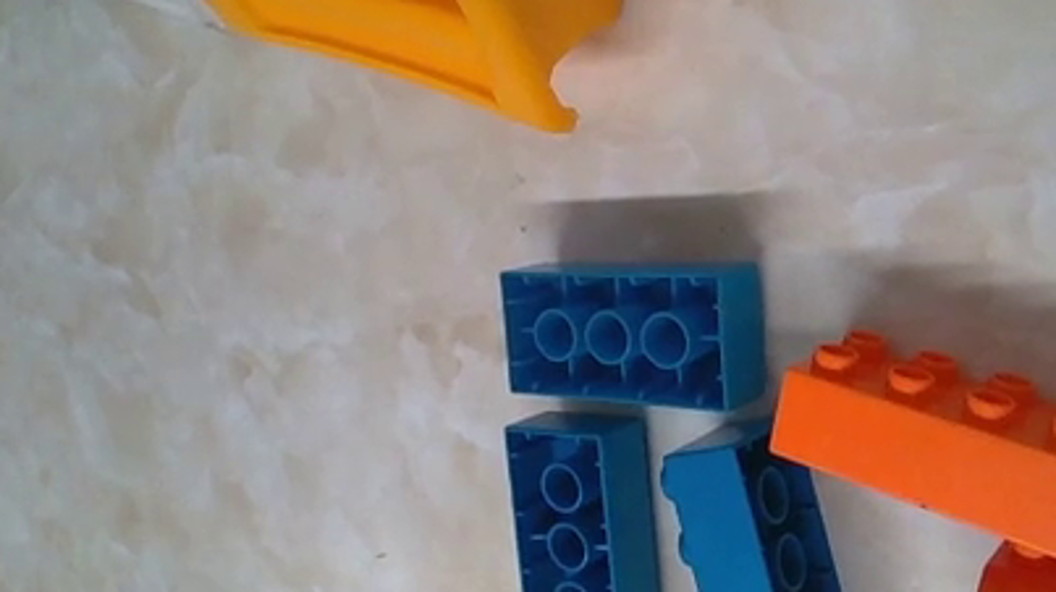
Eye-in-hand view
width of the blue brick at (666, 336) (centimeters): 3.3
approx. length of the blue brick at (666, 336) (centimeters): 6.7
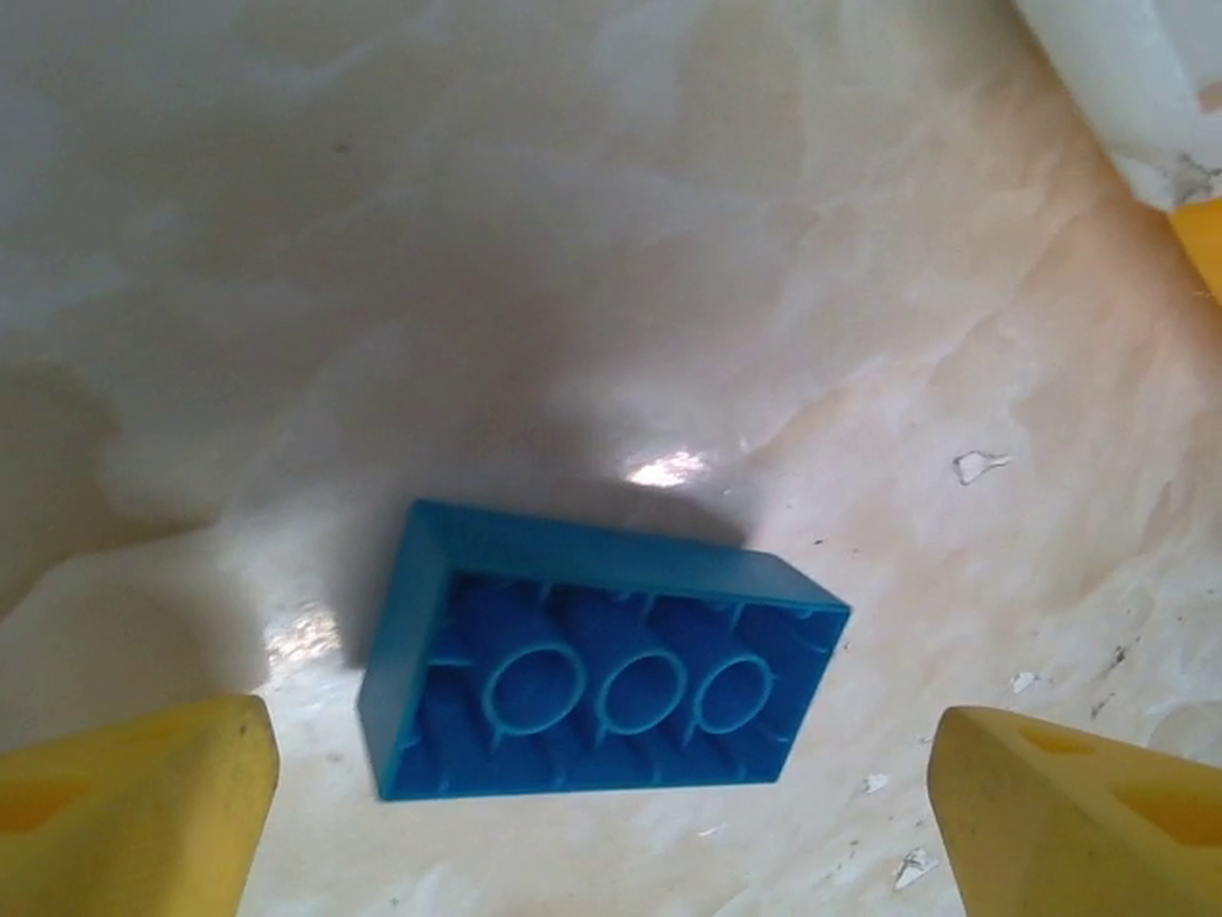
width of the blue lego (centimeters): 3.7
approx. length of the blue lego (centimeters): 6.5
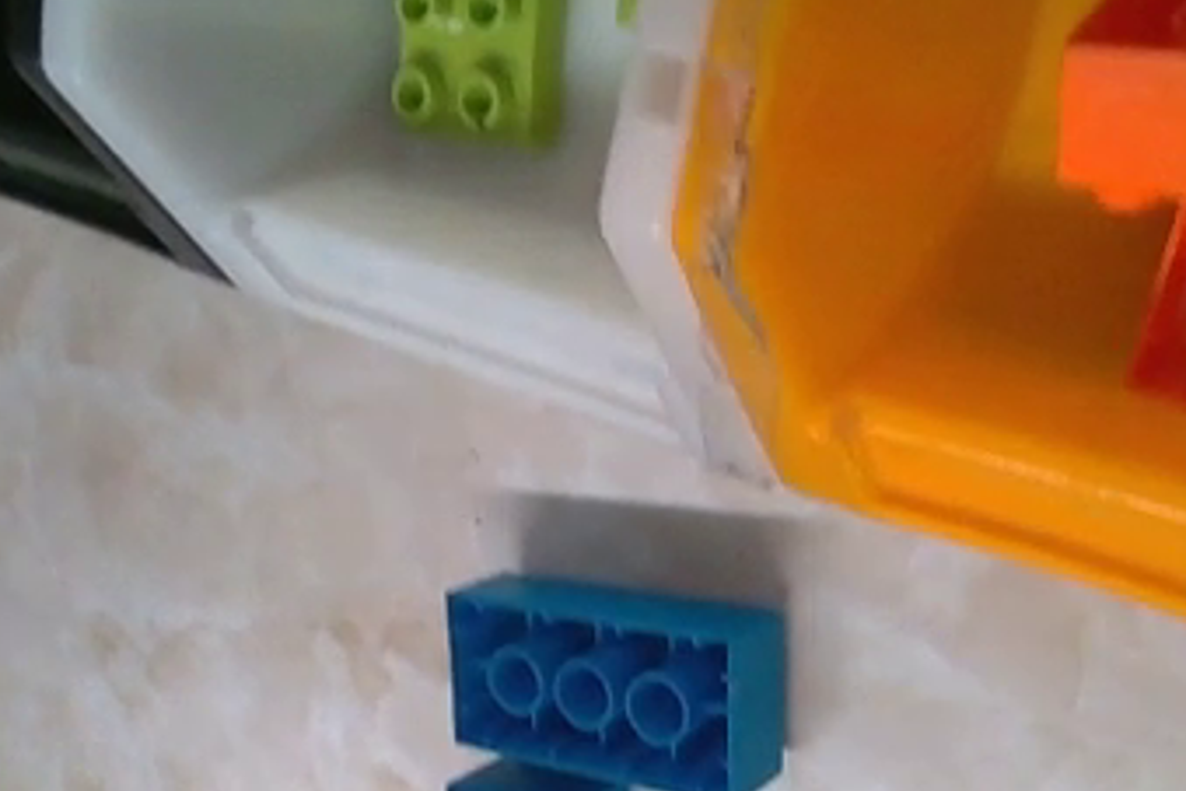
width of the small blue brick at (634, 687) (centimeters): 3.6
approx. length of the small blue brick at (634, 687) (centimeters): 6.7
